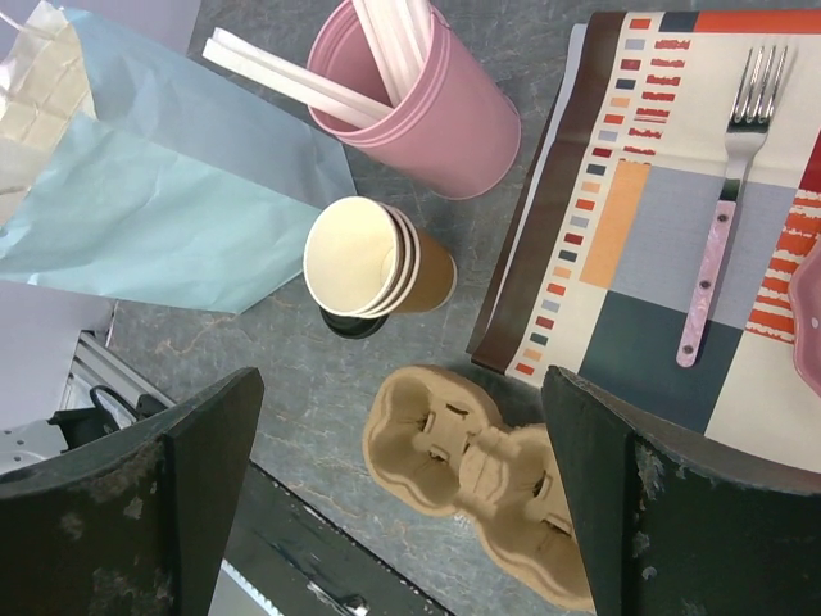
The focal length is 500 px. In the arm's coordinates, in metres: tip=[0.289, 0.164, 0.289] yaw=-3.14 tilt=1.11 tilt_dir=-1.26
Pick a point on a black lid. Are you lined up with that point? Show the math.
Black lid: pixel (352, 327)
Spot straight below the gripper: (597, 383)
Gap right in the image ≈ -0.229 m
Gap up in the image ≈ 0.058 m
Image right, in the arm's axes = (cos(yaw), sin(yaw)) = (cos(-3.14), sin(-3.14)) = (-1.000, -0.002)
Image up, in the arm's axes = (-sin(yaw), cos(yaw)) = (0.002, -1.000)
Move = gap right × image right + gap up × image up = -0.229 × (-1.000, -0.002) + 0.058 × (0.002, -1.000) = (0.229, -0.058) m
Goal = tip + move = (0.289, 0.164) + (0.229, -0.058) = (0.518, 0.106) m
Length of the move = √(0.229² + (-0.058)²) = 0.236 m
Lined up (within 0.02 m)? 0.236 ≥ 0.02, so no
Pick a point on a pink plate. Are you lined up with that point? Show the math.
Pink plate: pixel (804, 285)
Spot straight below the gripper: (597, 383)
Gap right in the image ≈ 0.130 m
Gap up in the image ≈ 0.058 m
Image right, in the arm's axes = (cos(yaw), sin(yaw)) = (cos(-3.14), sin(-3.14)) = (-1.000, -0.002)
Image up, in the arm's axes = (-sin(yaw), cos(yaw)) = (0.002, -1.000)
Move = gap right × image right + gap up × image up = 0.130 × (-1.000, -0.002) + 0.058 × (0.002, -1.000) = (-0.130, -0.058) m
Goal = tip + move = (0.289, 0.164) + (-0.130, -0.058) = (0.159, 0.106) m
Length of the move = √((-0.130)² + (-0.058)²) = 0.142 m
Lined up (within 0.02 m)? 0.142 ≥ 0.02, so no
